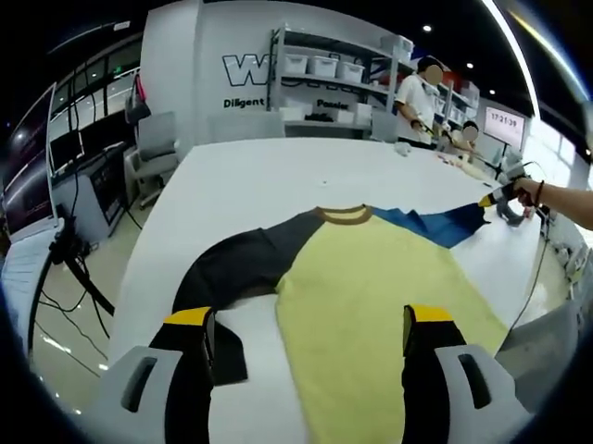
Prompt: From the camera, how far is the shelving at x=334, y=80?
Response: 179.5 centimeters

Prompt: Please report the distance between the lens and point x=304, y=360.
Response: 18.3 centimeters

Prompt: For this image, determine the depth of the white table at x=269, y=176.
Response: 57.3 centimeters

